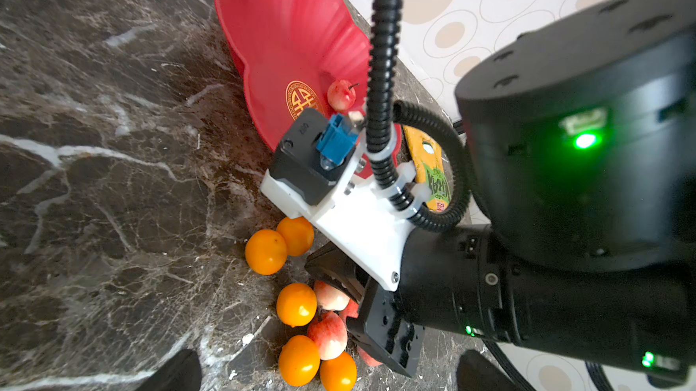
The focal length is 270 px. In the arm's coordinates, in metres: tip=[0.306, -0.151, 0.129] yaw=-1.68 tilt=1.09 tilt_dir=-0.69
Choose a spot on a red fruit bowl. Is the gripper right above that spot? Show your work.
Red fruit bowl: pixel (298, 43)
Spot straight below the gripper: (192, 345)
Gap right in the image ≈ 0.063 m
Gap up in the image ≈ 0.300 m
Image right, in the arm's axes = (cos(yaw), sin(yaw)) = (cos(-1.68), sin(-1.68)) = (-0.109, -0.994)
Image up, in the arm's axes = (-sin(yaw), cos(yaw)) = (0.994, -0.109)
Move = gap right × image right + gap up × image up = 0.063 × (-0.109, -0.994) + 0.300 × (0.994, -0.109) = (0.291, -0.095) m
New position = tip + move = (0.306, -0.151) + (0.291, -0.095) = (0.597, -0.246) m
Length of the move = √(0.291² + (-0.095)²) = 0.306 m
Lined up (within 0.02 m)? 0.306 ≥ 0.02, so no
